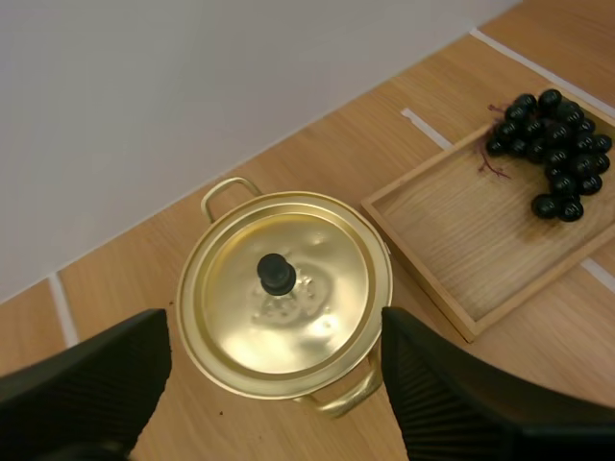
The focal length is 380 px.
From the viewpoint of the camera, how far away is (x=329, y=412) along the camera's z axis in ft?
0.744

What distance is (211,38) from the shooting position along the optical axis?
0.325 m

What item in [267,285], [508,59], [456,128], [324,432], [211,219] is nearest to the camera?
[267,285]

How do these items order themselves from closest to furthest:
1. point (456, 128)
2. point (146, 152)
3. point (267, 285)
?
point (267, 285) < point (146, 152) < point (456, 128)

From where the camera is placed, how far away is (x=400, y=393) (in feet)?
0.324

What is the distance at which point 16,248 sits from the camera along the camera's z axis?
37.0 centimetres

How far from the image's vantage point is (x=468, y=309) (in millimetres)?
321

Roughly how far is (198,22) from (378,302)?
0.270m

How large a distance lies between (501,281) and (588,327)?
0.244 feet

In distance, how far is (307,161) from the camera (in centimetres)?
44.0

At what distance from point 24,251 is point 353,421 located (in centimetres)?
36.2

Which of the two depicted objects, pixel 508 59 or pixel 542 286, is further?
pixel 508 59

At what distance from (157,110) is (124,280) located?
185 millimetres

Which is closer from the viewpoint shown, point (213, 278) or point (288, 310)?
point (288, 310)

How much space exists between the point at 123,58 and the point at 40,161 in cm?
11.8

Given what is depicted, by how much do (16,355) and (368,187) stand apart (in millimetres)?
404

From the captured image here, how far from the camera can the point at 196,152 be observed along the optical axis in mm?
406

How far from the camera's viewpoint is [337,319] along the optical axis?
272 millimetres

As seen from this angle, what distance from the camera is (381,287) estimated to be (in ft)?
0.907

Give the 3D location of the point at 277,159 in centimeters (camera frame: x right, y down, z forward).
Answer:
(-4.5, -8.4, 45.0)

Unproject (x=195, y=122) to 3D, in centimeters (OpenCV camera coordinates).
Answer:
(-12.0, -10.9, 37.7)

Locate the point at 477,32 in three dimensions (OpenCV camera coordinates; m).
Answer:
(0.221, -0.269, 0.504)

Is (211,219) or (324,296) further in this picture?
(211,219)
